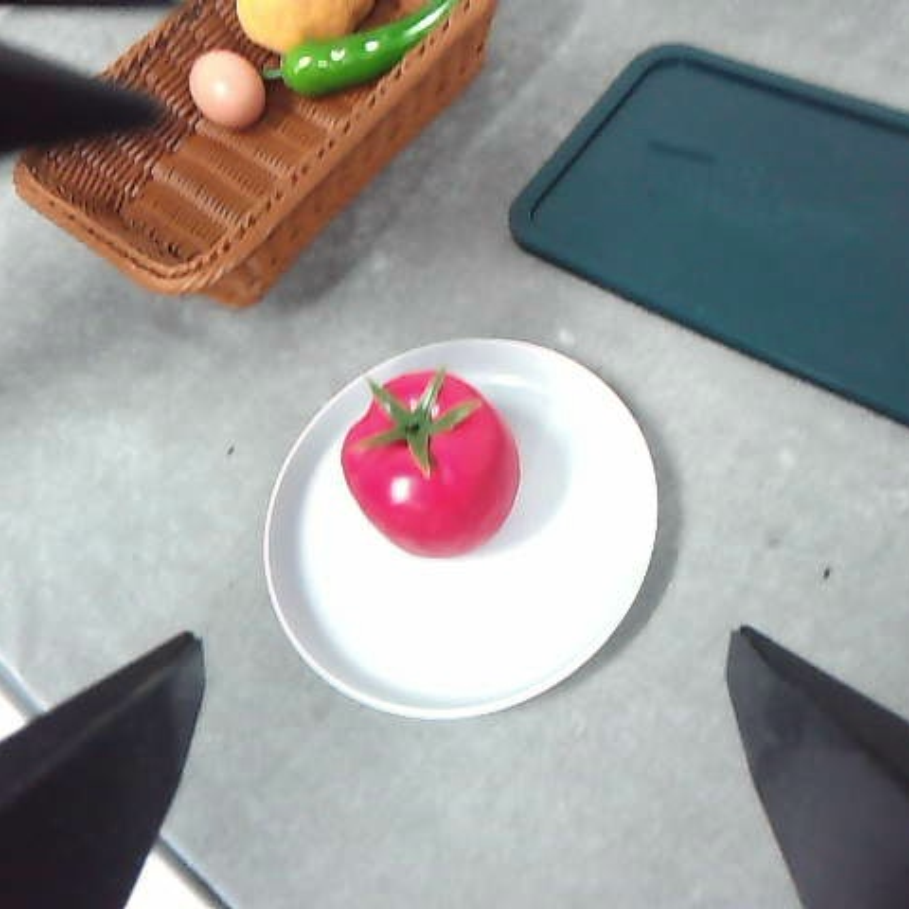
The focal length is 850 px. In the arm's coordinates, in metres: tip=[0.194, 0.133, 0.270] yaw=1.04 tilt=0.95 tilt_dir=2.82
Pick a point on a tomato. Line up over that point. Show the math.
Tomato: pixel (428, 468)
Going straight down, the gripper lands at: (640, 860)
Error right in the image: about -0.066 m
Error up in the image: about 0.141 m
Image right, in the arm's axes = (cos(yaw), sin(yaw)) = (cos(1.04), sin(1.04)) = (0.506, 0.862)
Image up, in the arm's axes = (-sin(yaw), cos(yaw)) = (-0.862, 0.506)
Move = error right * image right + error up * image up = -0.066 * (0.506, 0.862) + 0.141 * (-0.862, 0.506) = (-0.155, 0.014) m
Goal = tip + move = (0.194, 0.133) + (-0.155, 0.014) = (0.039, 0.147) m
Distance to move = sqrt((-0.155)^2 + 0.014^2) = 0.156 m
Lined up before moving (within 0.02 m)? 0.156 >= 0.02, so no
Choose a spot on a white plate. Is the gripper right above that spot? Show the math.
White plate: pixel (588, 570)
Going straight down, the gripper lands at: (640, 860)
Error right in the image: about -0.010 m
Error up in the image: about 0.114 m
Image right, in the arm's axes = (cos(yaw), sin(yaw)) = (cos(1.04), sin(1.04)) = (0.506, 0.862)
Image up, in the arm's axes = (-sin(yaw), cos(yaw)) = (-0.862, 0.506)
Move = error right * image right + error up * image up = -0.010 * (0.506, 0.862) + 0.114 * (-0.862, 0.506) = (-0.103, 0.049) m
Goal = tip + move = (0.194, 0.133) + (-0.103, 0.049) = (0.091, 0.182) m
Distance to move = sqrt((-0.103)^2 + 0.049^2) = 0.114 m
Lined up (within 0.02 m)? 0.114 >= 0.02, so no
